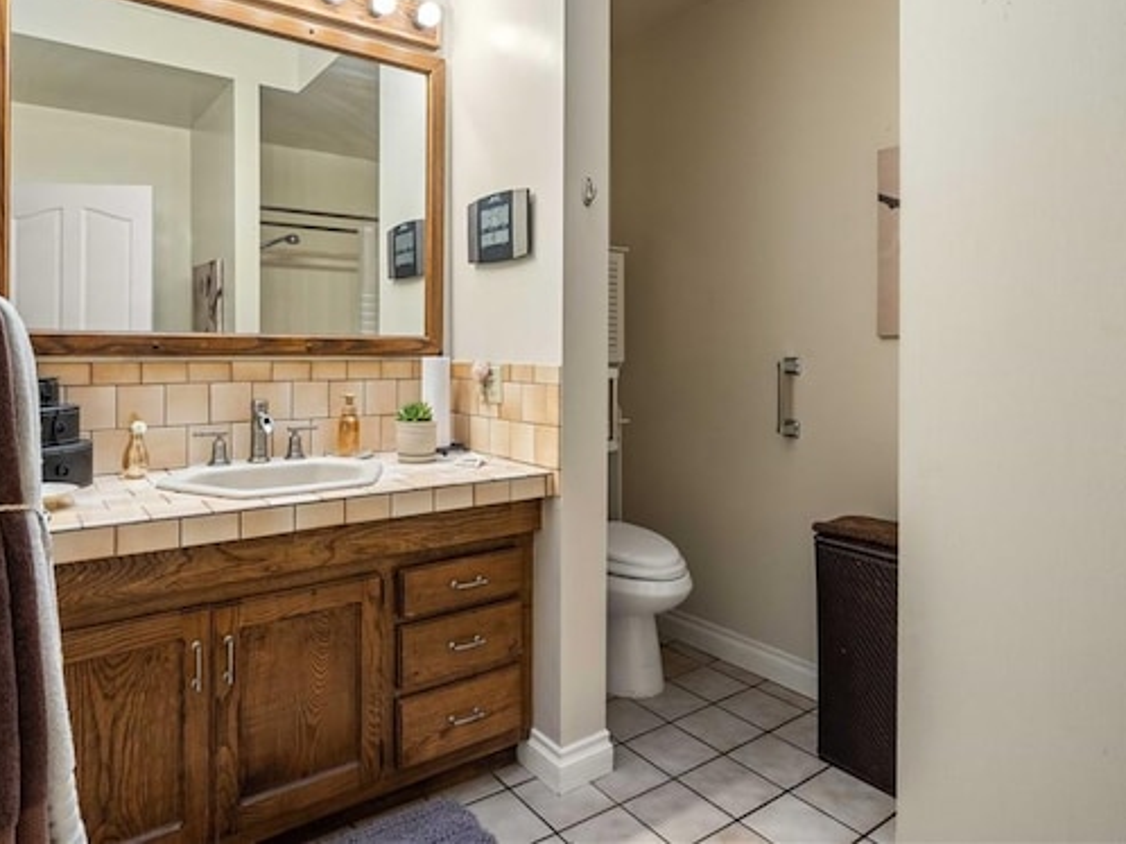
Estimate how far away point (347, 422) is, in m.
2.148
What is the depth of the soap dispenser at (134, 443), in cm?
181.2
